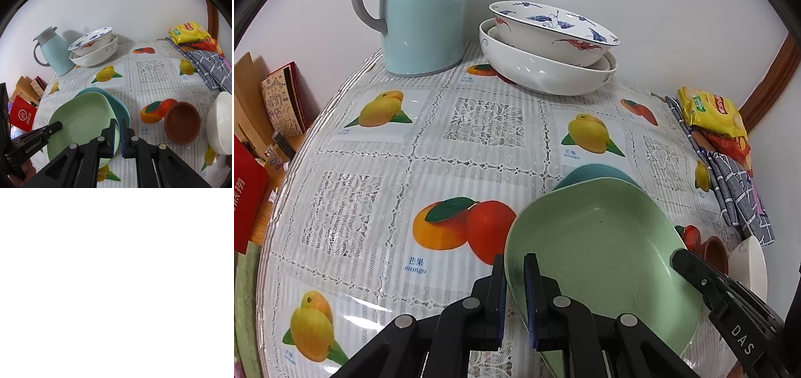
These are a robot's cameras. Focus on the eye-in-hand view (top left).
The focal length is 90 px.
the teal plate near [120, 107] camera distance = 0.154 m
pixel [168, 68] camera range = 0.209 m
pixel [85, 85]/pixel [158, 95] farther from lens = pixel [85, 85]
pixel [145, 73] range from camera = 0.218 m
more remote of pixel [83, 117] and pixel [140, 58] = pixel [140, 58]
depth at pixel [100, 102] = 0.166 m
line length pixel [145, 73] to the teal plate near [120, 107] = 0.122 m
